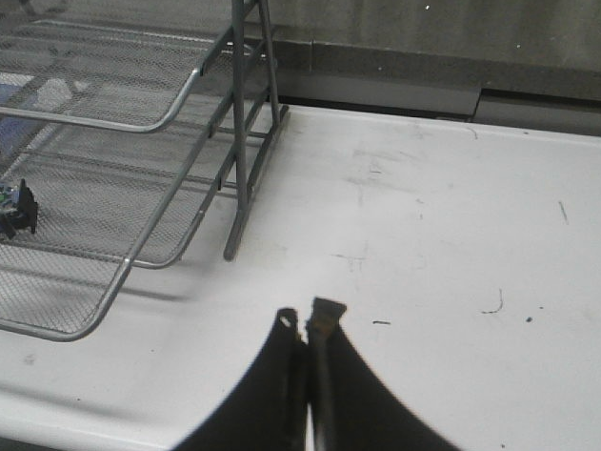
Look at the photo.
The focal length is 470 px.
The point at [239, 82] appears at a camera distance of 41.2 cm.
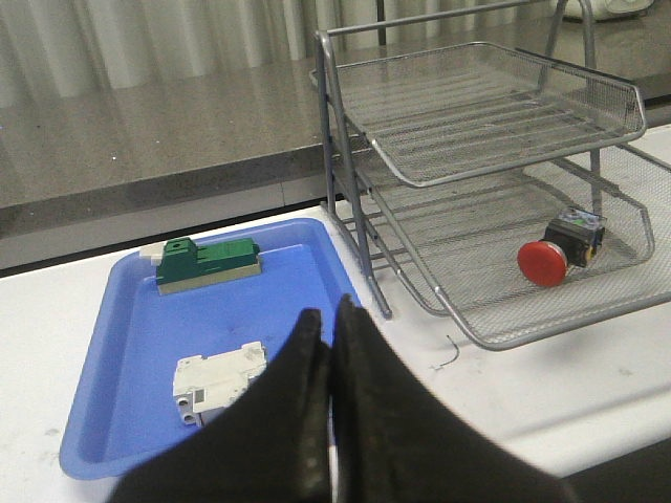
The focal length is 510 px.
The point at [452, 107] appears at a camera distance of 59.4 cm.
